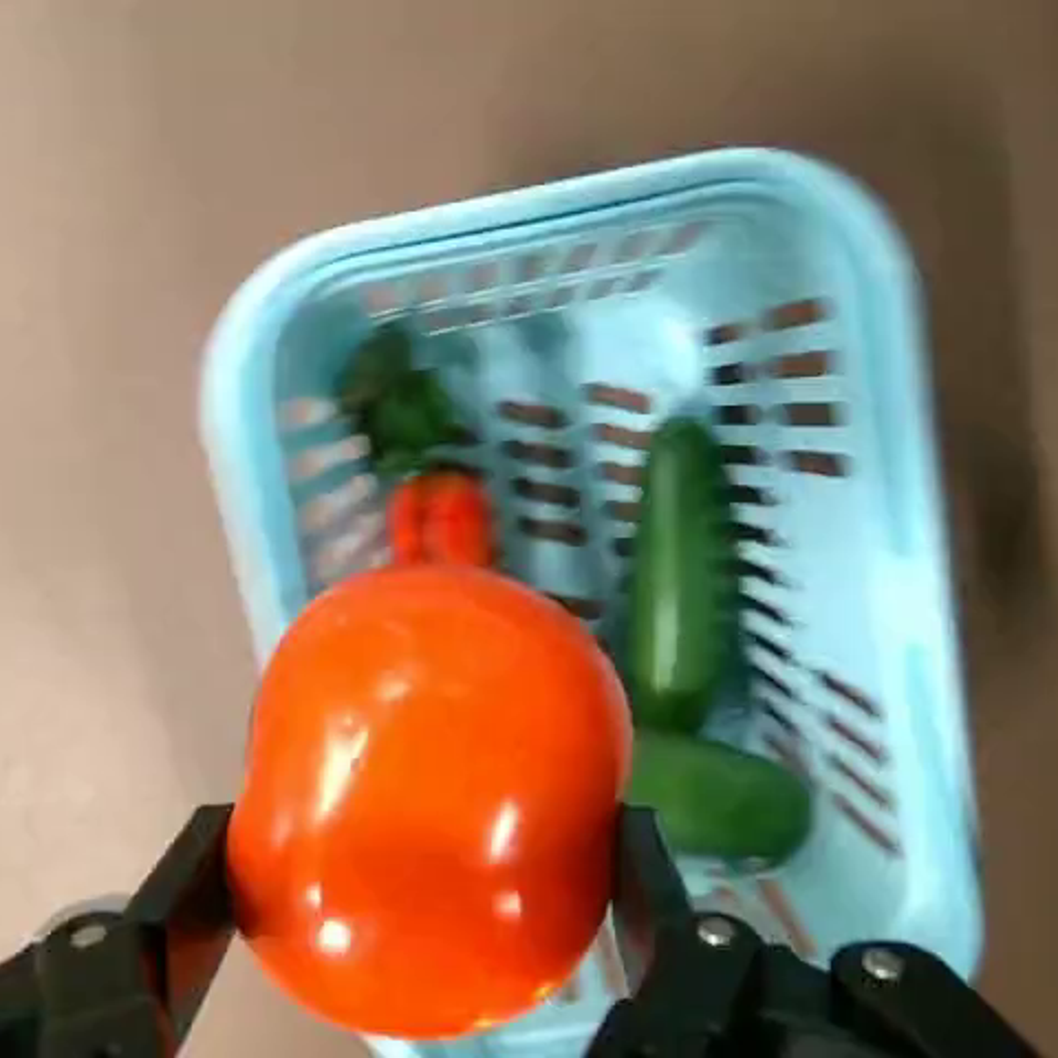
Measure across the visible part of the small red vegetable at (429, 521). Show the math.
True size ~ 4.3 cm
Endpoints: (389, 521), (490, 521)
Apparent size = 490 - 389 = 101 px
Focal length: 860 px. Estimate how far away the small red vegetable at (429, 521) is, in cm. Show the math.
Distance from the camera = focal length * true size / apparent size = 860 * 4.3 / 101 = 36.6 cm
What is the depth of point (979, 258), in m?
0.386
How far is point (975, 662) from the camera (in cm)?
41.3
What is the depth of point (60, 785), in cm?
41.2
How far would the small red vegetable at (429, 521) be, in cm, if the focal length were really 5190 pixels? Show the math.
Distance from the camera = focal length * true size / apparent size = 5190 * 4.3 / 101 = 221.0 cm
